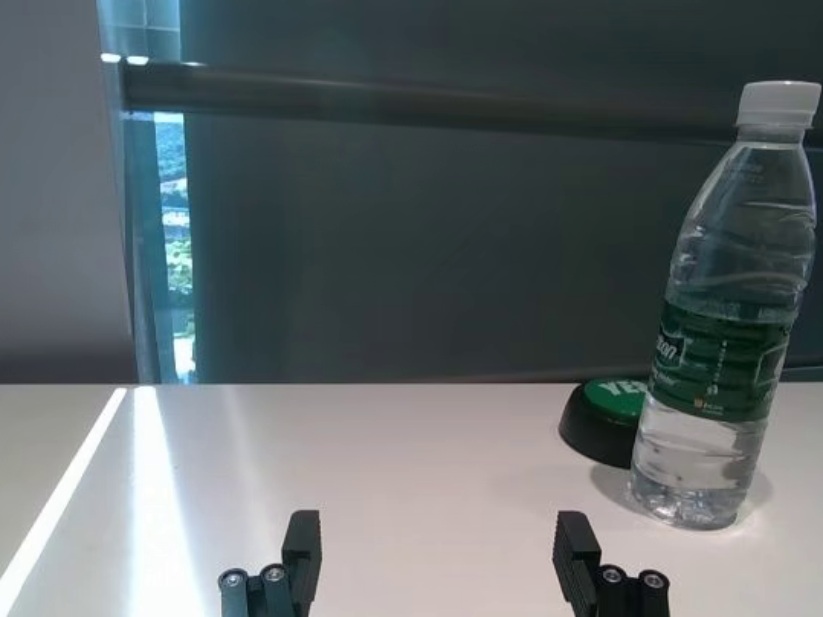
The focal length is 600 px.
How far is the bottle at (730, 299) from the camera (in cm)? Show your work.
Actual size ≈ 21.9 cm
Edge pixels: (668, 523), (792, 82)
Apparent size = √((792 - 668)² + (523 - 82)²) = 458 px
Distance from the camera = focal length · actual size / apparent size = 600 · 21.9 / 458 = 28.7 cm
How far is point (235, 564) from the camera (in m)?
0.277
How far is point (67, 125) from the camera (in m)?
0.427
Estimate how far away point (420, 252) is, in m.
0.908
